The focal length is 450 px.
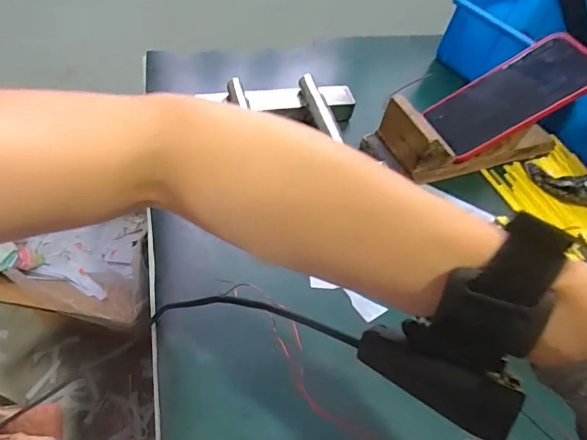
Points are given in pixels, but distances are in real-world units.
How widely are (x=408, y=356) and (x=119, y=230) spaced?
2.972 feet

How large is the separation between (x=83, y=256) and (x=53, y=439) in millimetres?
497

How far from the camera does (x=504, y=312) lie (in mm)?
186

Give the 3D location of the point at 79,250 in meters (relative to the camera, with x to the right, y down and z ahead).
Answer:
(-0.484, 0.069, 0.931)

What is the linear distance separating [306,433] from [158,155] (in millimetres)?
251

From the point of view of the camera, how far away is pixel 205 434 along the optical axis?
1.103ft

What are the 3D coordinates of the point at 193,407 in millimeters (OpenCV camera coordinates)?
(-83, 154, 348)

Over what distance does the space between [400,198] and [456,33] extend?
56.4 centimetres

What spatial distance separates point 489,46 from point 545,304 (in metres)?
0.562

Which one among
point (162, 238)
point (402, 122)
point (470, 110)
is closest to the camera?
point (162, 238)

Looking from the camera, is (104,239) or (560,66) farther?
(104,239)

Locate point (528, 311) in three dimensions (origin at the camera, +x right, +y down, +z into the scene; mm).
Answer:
(85, 35, 184)

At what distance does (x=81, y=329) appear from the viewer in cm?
102.6

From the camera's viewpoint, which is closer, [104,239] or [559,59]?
[559,59]

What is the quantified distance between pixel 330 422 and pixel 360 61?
0.619m

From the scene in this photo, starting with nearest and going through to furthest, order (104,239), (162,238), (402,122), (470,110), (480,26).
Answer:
(162,238) < (402,122) < (470,110) < (480,26) < (104,239)

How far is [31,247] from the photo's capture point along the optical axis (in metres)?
0.867

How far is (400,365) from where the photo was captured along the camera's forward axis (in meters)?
0.227

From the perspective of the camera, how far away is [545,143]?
603 millimetres

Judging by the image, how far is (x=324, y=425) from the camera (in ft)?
1.145

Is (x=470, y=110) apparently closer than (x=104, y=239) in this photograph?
Yes

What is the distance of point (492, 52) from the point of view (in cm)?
65.7

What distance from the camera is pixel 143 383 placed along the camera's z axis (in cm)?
100.3
